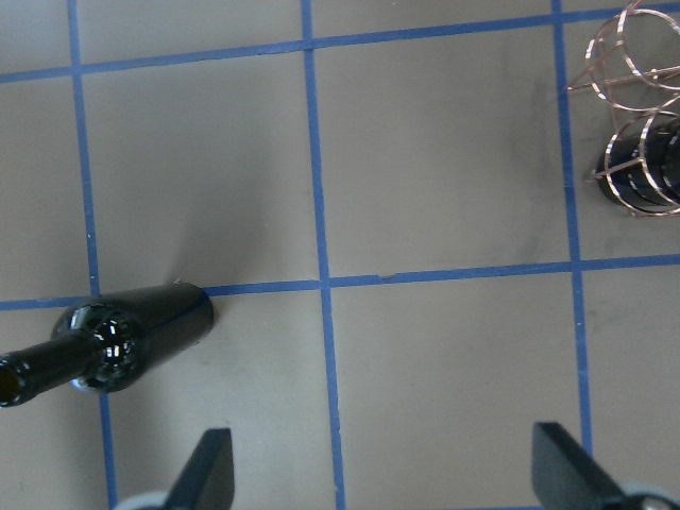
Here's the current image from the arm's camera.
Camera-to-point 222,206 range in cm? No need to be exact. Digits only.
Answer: 50
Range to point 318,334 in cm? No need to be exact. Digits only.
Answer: 50
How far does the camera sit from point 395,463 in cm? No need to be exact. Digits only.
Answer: 49
